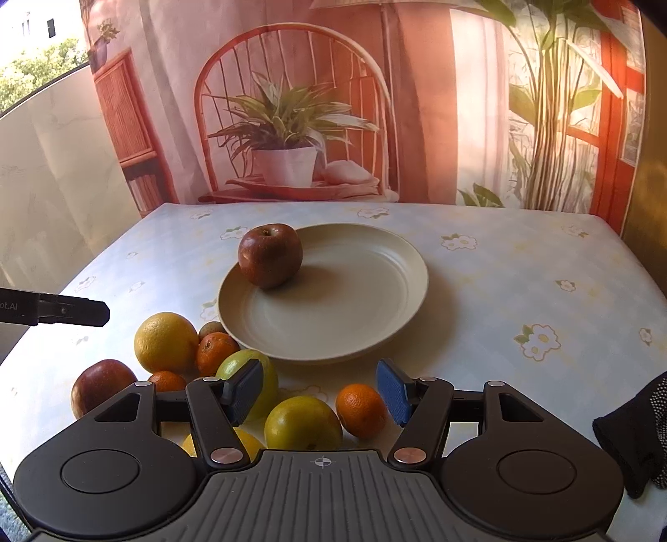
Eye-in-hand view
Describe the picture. A dark gripper faces a table with a pale floral cloth, where assorted fruit sits beside a beige plate holding one reddish-brown fruit, in front of a printed room scene with plants and a chair.
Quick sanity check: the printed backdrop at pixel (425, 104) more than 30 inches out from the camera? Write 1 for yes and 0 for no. 0
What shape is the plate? Round
